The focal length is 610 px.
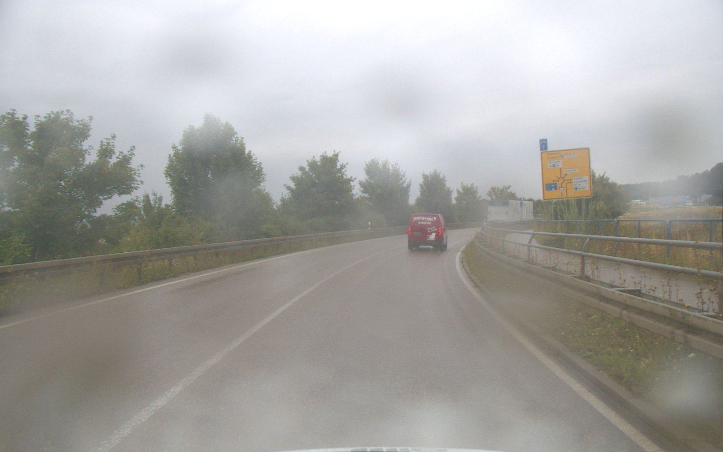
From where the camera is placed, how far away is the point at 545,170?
48489 millimetres

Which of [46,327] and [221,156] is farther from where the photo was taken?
[221,156]

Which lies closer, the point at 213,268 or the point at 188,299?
the point at 188,299

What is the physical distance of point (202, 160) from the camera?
31.1 m

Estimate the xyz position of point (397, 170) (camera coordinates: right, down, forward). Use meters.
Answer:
(3.31, -5.51, 68.19)

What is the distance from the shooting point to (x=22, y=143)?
1817 cm

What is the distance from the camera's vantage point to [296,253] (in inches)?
1105

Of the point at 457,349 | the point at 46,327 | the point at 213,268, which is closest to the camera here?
the point at 457,349

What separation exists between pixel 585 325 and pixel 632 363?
1.80 m

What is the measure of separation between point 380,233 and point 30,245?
3726cm

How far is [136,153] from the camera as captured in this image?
19.6 metres

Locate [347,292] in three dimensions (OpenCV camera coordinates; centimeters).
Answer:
(-43, 146, 1332)

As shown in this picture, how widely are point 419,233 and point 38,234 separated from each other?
1883 cm

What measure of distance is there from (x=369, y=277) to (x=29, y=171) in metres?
9.81

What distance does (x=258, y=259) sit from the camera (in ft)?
79.9

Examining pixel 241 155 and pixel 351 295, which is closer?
pixel 351 295

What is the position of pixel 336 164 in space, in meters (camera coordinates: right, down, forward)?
(-2.59, -4.70, 51.27)

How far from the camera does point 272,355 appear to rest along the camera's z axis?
277 inches

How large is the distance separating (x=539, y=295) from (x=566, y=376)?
479 cm

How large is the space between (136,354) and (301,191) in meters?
43.4

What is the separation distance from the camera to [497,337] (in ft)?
26.8

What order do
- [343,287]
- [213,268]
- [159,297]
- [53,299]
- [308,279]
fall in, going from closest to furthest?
[53,299] < [159,297] < [343,287] < [308,279] < [213,268]

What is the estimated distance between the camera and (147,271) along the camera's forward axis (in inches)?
652
